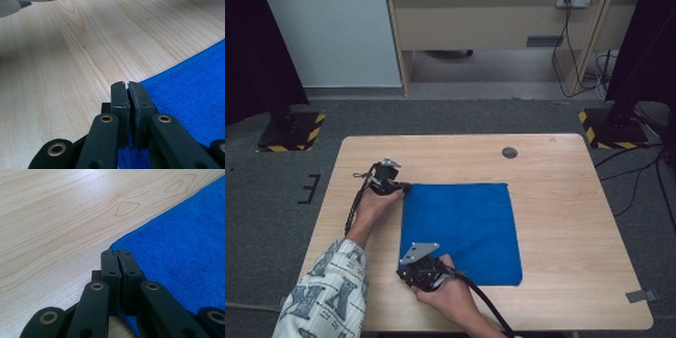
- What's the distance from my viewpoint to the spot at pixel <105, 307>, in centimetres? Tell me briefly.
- Roughly 5.9 centimeters from the viewpoint.
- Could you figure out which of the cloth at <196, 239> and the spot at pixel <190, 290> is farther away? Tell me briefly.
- My answer is the cloth at <196, 239>.
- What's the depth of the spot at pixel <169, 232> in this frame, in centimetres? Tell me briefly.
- Close to 13.5 centimeters.
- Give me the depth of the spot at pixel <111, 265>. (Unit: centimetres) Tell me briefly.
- Around 8.8 centimeters.
